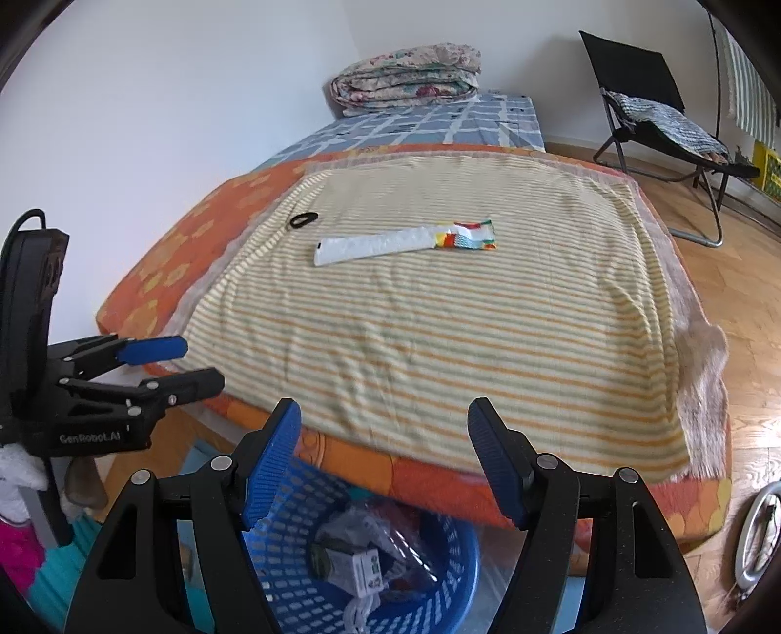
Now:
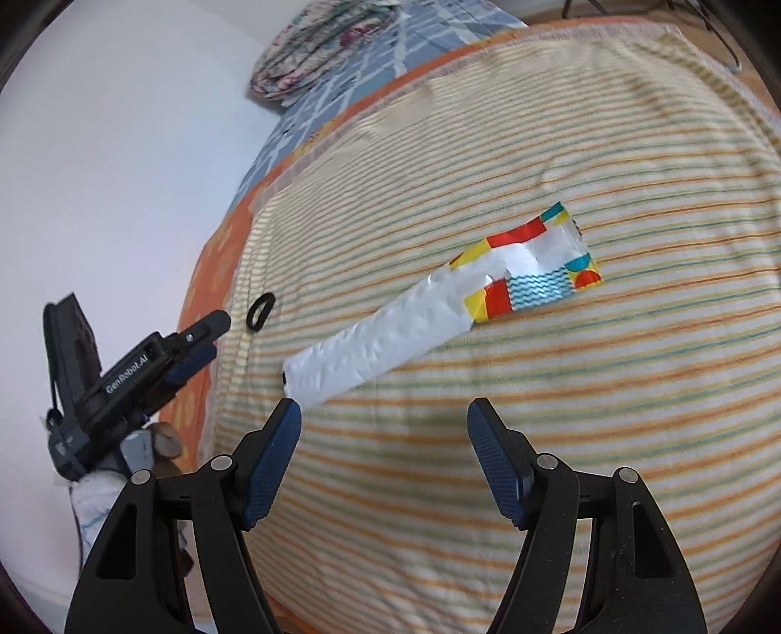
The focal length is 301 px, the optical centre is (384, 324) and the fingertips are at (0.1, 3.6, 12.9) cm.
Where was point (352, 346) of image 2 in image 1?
[373, 239]
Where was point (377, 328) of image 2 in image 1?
[390, 235]
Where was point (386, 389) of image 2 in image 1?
[382, 261]
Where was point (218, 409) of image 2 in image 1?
[239, 259]
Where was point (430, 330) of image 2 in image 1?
[417, 241]
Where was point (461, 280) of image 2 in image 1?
[437, 229]
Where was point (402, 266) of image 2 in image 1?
[409, 222]
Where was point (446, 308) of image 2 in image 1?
[427, 235]
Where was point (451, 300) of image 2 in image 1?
[431, 233]
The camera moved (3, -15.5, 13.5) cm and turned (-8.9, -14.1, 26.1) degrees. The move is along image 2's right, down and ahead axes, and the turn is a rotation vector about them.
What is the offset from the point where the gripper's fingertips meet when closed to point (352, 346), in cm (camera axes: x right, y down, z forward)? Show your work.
Match in image 1: (373, 239)
Lens distortion: small
With the camera's turn undone = (373, 239) rotated by (8.9, 14.1, -26.1) degrees = (397, 184)
Shift in y = 184 - 346 = -162 px
Pixels from centre = 184 - 324 = -140 px
Depth = (focal length * move down - pixels from centre * move ahead) / shift = (301 * (-15.5) - (-140) * 13.5) / (-162) = (-4665.5 - (-1890)) / (-162) = -2775.5 / (-162) = 17.1 cm
Right of the camera = (x - centre x) * depth / focal length = (352 - 384) * 17.1 / 301 = -1.8 cm
Down from the camera = (y - centre y) * depth / focal length = (346 - 324) * 17.1 / 301 = 1.2 cm
Offset = (right, down, depth) - fingertips = (-1.8, 1.2, 17.1) - (0.1, 3.6, 12.9) = (-1.9, -2.4, 4.2) cm
Between the fingers? no
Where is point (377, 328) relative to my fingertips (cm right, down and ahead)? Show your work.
Match in image 1: (390, 235)
Lens distortion: small
With the camera's turn undone = (390, 235) rotated by (8.9, 14.1, -26.1) degrees = (411, 170)
Shift in y = 170 - 328 = -158 px
Pixels from centre = 170 - 324 = -154 px
Depth = (focal length * move down - pixels from centre * move ahead) / shift = (301 * (-15.5) - (-154) * 13.5) / (-158) = (-4665.5 - (-2079)) / (-158) = -2586.5 / (-158) = 16.4 cm
Right of the camera = (x - centre x) * depth / focal length = (377 - 384) * 16.4 / 301 = -0.4 cm
Down from the camera = (y - centre y) * depth / focal length = (328 - 324) * 16.4 / 301 = 0.2 cm
Offset = (right, down, depth) - fingertips = (-0.4, 0.2, 16.4) - (0.1, 3.6, 12.9) = (-0.5, -3.4, 3.5) cm
Between the fingers? no
